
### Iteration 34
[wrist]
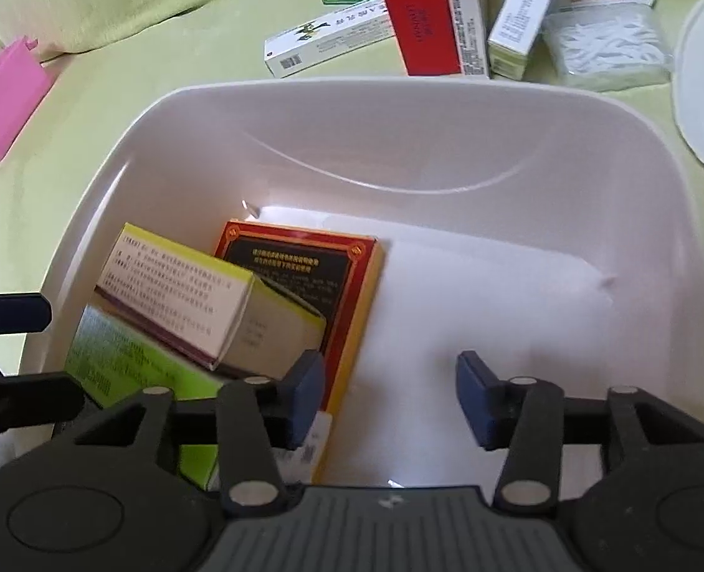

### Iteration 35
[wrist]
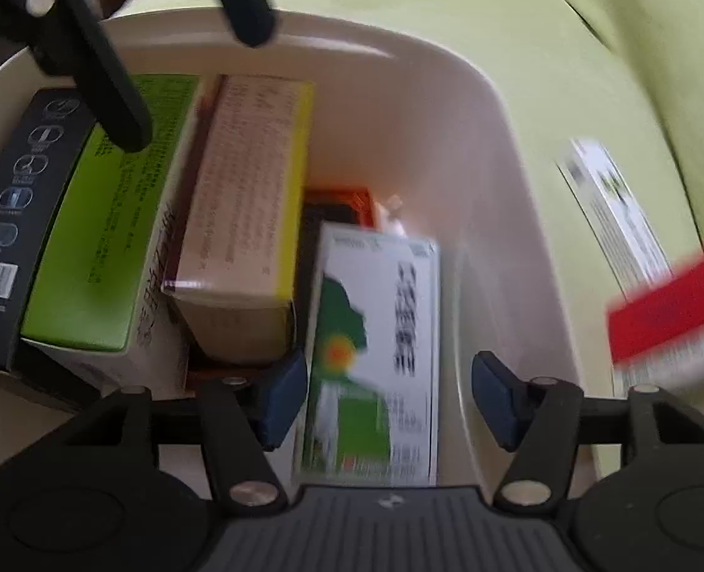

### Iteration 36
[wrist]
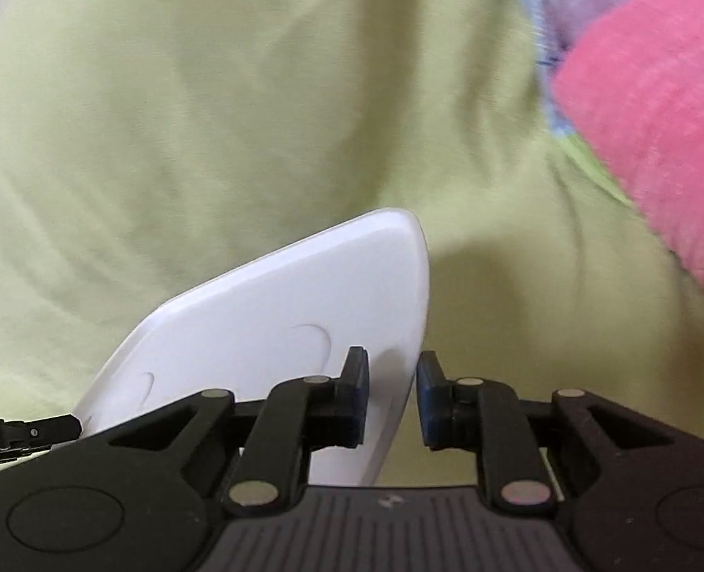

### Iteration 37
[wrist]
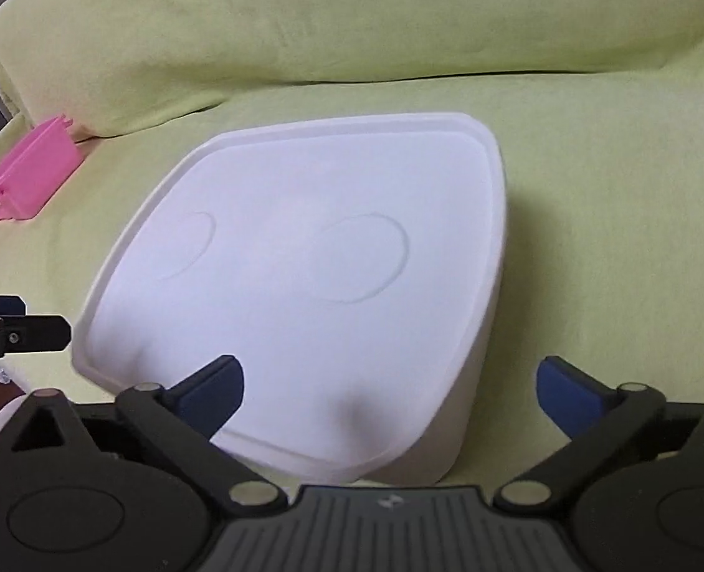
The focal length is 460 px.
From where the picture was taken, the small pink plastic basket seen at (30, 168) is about 791 millimetres away.
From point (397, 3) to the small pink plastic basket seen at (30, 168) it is 800 millimetres.
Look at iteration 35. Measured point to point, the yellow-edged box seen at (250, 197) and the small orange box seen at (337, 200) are 104 millimetres apart.
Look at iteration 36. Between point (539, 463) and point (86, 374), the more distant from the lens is point (86, 374).
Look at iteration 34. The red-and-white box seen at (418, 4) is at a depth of 270 millimetres.
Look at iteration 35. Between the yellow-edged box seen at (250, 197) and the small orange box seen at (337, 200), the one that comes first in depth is the yellow-edged box.
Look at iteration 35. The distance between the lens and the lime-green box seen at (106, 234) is 138 millimetres.
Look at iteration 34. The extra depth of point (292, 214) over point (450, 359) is 69 millimetres.
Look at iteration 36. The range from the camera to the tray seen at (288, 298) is 218 millimetres.
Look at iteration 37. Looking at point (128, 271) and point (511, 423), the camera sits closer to point (511, 423).
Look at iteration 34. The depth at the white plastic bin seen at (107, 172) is 236 millimetres.
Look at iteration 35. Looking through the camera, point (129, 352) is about 128 millimetres away.
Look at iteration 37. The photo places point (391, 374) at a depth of 217 millimetres.
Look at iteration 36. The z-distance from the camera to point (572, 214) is 323 millimetres.
